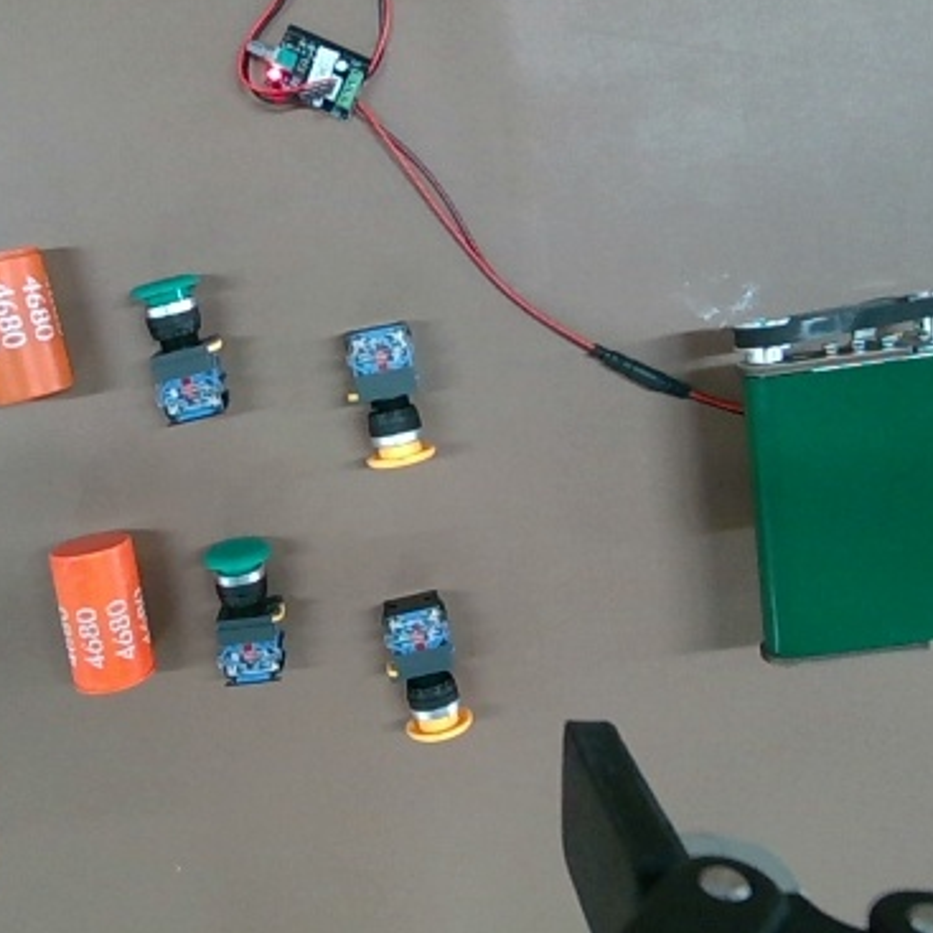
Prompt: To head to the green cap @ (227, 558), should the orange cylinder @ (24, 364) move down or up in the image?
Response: down

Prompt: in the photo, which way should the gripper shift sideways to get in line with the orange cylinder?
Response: left

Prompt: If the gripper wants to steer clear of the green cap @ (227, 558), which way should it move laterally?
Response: right

